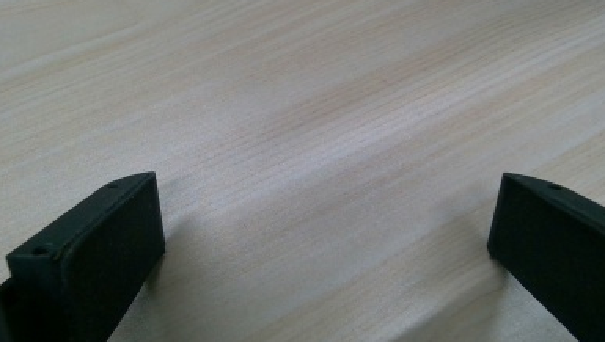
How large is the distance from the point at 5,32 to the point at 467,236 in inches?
7.32

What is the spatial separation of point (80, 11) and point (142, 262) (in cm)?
12.0

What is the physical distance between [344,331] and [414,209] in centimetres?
4.1

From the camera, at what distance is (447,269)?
97mm

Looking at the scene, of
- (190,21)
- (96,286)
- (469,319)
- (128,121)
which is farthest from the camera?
(190,21)

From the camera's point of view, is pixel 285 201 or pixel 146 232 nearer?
pixel 146 232

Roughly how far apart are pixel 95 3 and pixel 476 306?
17.8cm

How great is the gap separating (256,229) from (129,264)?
37 mm

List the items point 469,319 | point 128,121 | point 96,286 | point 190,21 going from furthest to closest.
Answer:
point 190,21 → point 128,121 → point 469,319 → point 96,286

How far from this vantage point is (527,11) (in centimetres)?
14.2

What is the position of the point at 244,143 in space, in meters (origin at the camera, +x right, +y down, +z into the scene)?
(-0.019, -0.009, 0.113)

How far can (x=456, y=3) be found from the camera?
14.3 cm

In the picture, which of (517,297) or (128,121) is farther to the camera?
(128,121)

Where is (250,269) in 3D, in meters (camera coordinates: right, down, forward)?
(-0.015, 0.028, 0.096)

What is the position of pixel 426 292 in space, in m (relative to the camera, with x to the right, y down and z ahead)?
(0.034, 0.033, 0.094)

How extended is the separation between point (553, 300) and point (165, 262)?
0.308 ft

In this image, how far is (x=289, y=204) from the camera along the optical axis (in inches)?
4.10

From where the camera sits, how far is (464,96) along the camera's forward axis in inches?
4.83

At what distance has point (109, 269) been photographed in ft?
0.216

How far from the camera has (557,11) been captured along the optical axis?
0.142 meters

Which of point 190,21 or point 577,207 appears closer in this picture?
point 577,207

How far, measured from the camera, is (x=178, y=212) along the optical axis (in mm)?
102

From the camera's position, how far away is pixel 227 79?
124mm
